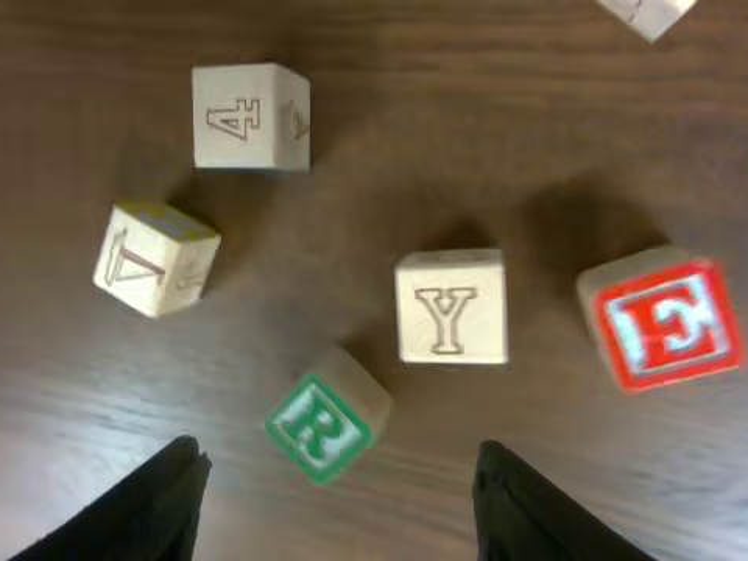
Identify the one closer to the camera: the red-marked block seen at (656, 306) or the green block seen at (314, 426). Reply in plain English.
That would be the red-marked block.
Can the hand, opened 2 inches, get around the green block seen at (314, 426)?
Yes.
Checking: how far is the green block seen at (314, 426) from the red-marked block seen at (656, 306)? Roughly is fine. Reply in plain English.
Straight line: 4 inches.
